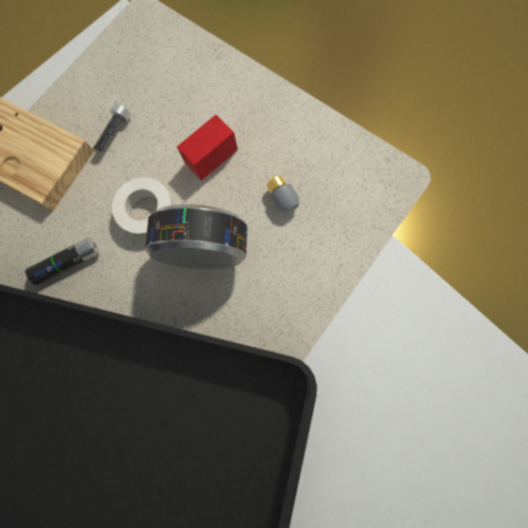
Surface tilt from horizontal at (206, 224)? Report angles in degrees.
20

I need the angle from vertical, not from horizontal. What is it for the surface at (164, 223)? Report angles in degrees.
65

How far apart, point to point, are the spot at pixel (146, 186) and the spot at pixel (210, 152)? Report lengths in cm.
7.0

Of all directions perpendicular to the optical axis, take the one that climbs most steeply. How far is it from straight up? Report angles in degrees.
77

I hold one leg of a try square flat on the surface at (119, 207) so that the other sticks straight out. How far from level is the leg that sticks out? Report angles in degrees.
89

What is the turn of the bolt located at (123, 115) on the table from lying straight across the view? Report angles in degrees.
64

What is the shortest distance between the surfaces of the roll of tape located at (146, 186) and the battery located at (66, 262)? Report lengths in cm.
3.0

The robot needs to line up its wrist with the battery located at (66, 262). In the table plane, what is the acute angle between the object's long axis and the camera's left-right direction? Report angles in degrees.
28

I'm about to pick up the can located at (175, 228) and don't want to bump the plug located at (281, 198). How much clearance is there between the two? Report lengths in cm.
4.1

